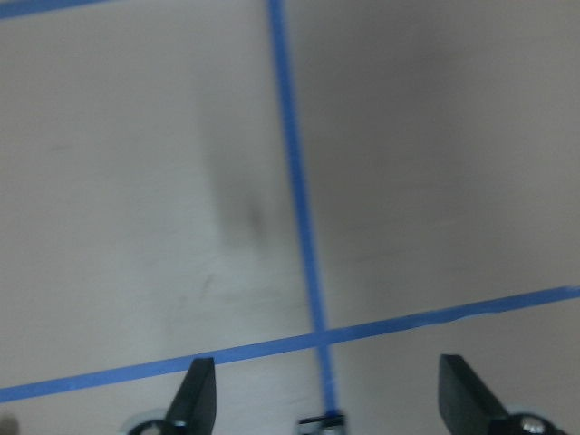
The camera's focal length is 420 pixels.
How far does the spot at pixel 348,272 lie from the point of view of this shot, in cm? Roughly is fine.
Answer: 29 cm
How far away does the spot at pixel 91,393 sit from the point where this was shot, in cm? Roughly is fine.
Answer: 29 cm
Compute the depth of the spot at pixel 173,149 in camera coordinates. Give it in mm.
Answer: 271 mm
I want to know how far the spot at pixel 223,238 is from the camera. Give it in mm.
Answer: 279 mm
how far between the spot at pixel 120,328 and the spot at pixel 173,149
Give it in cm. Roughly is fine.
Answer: 13 cm
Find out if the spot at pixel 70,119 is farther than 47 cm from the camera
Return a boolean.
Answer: false
